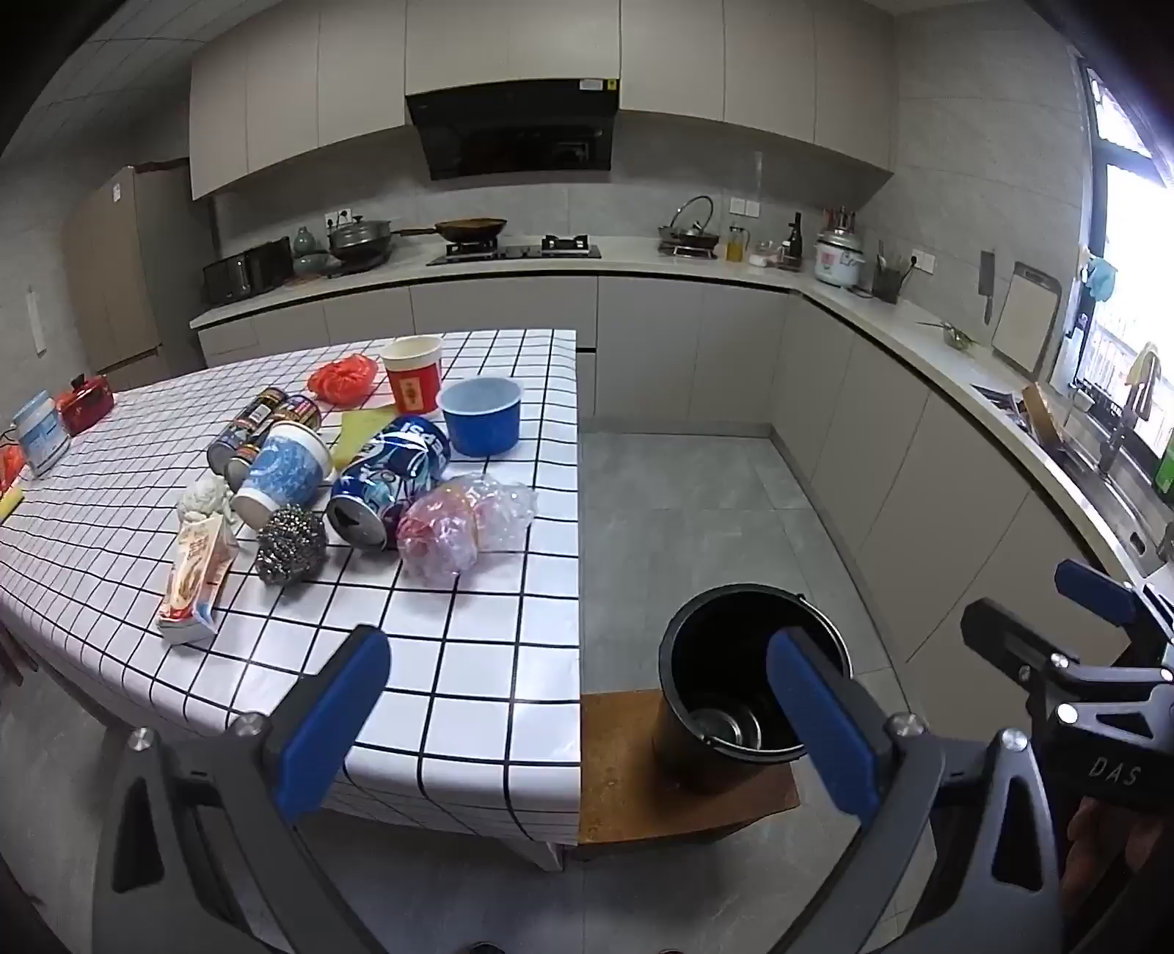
> Reply with right or left: which side of the round dark trash bin at [723, 726] is the blue bowl at [478, 415] on in the image?
Left.
> Taking the blue bowl at [478, 415] as the starting point, is the round dark trash bin at [723, 726] up or down in the frame?
Down.
> With respect to the round dark trash bin at [723, 726], where is the blue bowl at [478, 415] in depth from the camera: farther or closer?
Closer.
> Does the blue bowl at [478, 415] measure wider than 5 centimetres? (Y/N)
Y.
